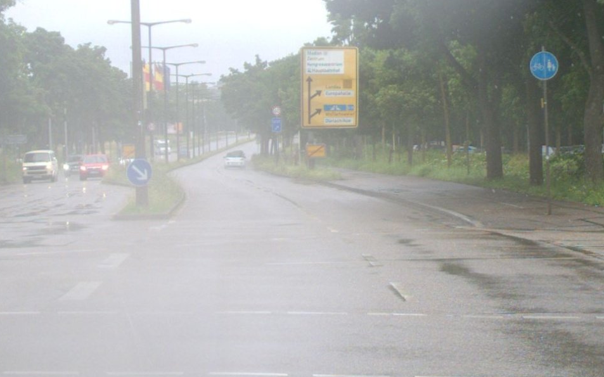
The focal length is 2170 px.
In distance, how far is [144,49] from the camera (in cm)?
4758

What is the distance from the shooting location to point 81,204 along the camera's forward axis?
46978 millimetres

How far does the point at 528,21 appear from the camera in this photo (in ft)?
212

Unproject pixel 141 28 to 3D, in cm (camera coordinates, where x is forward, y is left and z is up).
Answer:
(4726, 349, 346)

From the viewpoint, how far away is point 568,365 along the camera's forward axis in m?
15.8

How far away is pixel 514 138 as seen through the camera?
245 ft

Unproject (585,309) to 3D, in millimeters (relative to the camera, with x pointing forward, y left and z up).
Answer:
(20607, -2689, -1143)

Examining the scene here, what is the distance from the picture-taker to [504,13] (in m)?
55.1

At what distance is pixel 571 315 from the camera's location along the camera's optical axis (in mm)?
19762

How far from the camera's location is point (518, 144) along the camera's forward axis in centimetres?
7495

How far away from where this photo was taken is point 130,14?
4755 centimetres
